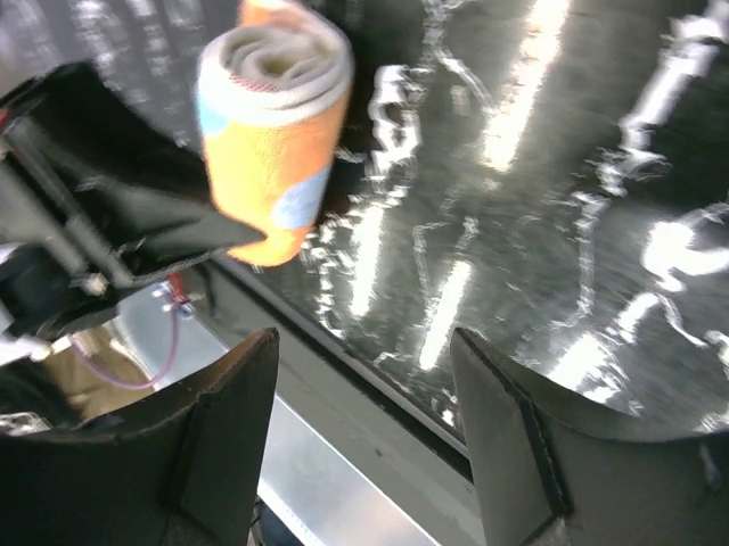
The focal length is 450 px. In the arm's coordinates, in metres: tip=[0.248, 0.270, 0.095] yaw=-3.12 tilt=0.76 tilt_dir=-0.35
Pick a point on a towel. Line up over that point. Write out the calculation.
Towel: pixel (275, 76)
Where the gripper would land: (490, 236)
Error right in the image ≈ -0.080 m
Error up in the image ≈ 0.066 m
Image right, in the arm's axes = (cos(yaw), sin(yaw)) = (cos(-3.12), sin(-3.12)) = (-1.000, -0.022)
Image up, in the arm's axes = (-sin(yaw), cos(yaw)) = (0.022, -1.000)
Move = error right × image right + error up × image up = -0.080 × (-1.000, -0.022) + 0.066 × (0.022, -1.000) = (0.081, -0.064) m
New position = tip + move = (0.248, 0.270) + (0.081, -0.064) = (0.329, 0.206) m
Length of the move = √(0.081² + (-0.064)²) = 0.103 m
Lined up before the move (within 0.02 m)? 0.103 ≥ 0.02, so no
